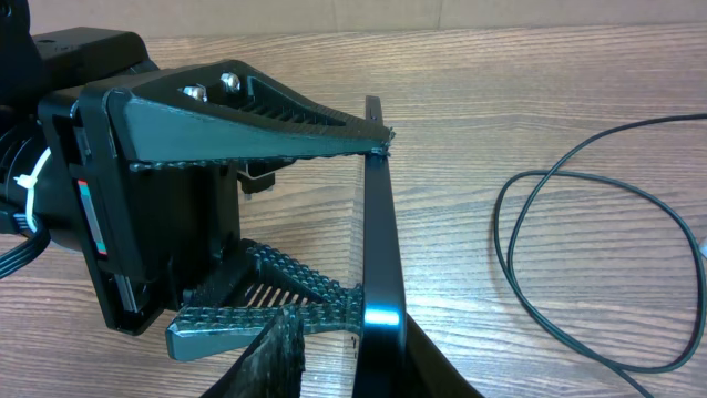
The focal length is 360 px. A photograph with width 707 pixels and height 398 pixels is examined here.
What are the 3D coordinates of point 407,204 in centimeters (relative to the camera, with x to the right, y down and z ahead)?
(5.9, 0.6, 40.0)

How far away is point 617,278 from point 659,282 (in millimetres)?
37

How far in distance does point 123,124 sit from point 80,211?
41mm

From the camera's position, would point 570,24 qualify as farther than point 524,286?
Yes

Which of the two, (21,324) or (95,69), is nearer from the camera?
(95,69)

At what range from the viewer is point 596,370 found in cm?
31.7

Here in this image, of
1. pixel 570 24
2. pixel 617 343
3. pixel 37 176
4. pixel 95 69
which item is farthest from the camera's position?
pixel 570 24

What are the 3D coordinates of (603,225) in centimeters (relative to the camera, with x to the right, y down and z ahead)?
(25.8, 2.7, 37.1)

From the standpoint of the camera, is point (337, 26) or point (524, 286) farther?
point (337, 26)

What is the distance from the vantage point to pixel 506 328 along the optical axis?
0.338 metres

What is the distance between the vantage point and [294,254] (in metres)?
0.386

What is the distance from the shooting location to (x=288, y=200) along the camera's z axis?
0.415 metres

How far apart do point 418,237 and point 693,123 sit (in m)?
0.346

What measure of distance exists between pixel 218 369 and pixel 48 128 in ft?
0.990

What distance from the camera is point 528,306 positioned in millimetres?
340

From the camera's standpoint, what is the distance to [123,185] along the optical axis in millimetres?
111

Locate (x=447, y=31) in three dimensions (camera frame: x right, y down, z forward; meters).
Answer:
(0.133, -0.238, 0.510)

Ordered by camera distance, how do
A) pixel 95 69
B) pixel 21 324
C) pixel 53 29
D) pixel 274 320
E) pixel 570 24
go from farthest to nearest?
pixel 53 29, pixel 570 24, pixel 21 324, pixel 95 69, pixel 274 320

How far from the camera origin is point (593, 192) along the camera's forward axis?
0.387m

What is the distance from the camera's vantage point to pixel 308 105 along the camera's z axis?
5.15 inches

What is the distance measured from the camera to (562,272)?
13.97 inches

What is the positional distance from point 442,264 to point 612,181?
20.9 cm

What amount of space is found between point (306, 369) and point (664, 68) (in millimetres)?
552
